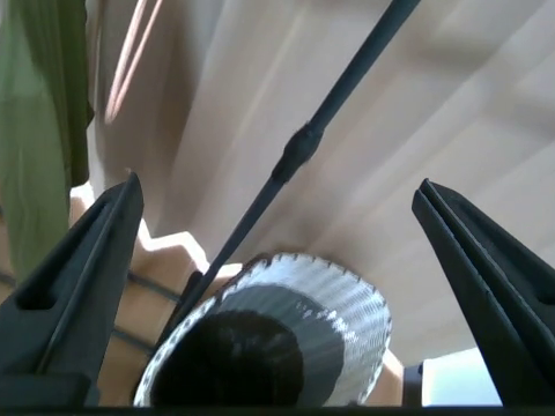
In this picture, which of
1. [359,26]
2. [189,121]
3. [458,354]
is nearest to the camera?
[359,26]

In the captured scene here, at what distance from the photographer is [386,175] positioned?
31.66 inches

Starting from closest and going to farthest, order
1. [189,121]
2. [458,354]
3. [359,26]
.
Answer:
[359,26] → [189,121] → [458,354]

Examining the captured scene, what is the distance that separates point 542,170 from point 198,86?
64.9 cm

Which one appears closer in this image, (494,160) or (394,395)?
(494,160)

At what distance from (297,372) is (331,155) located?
22.98 inches

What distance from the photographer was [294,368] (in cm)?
101.2

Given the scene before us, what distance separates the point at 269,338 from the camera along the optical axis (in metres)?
1.05

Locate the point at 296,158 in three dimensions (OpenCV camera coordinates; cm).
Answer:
(2.2, -5.9, 45.5)

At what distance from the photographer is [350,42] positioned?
60.1 centimetres

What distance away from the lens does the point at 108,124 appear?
2.981ft

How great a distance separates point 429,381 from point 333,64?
999 millimetres

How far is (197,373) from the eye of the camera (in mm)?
989

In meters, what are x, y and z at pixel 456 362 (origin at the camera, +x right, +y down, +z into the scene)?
(0.514, 0.445, 1.117)

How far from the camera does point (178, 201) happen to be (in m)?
1.07

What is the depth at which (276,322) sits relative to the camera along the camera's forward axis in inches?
40.24

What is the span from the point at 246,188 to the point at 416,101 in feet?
1.45

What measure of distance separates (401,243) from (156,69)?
2.204 feet

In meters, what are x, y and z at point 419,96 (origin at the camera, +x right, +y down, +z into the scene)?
(0.245, -0.194, 0.669)

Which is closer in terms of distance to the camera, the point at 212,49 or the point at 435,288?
the point at 212,49

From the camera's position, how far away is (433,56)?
606 millimetres

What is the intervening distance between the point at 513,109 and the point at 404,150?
188mm

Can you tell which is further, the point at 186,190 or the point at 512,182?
the point at 186,190
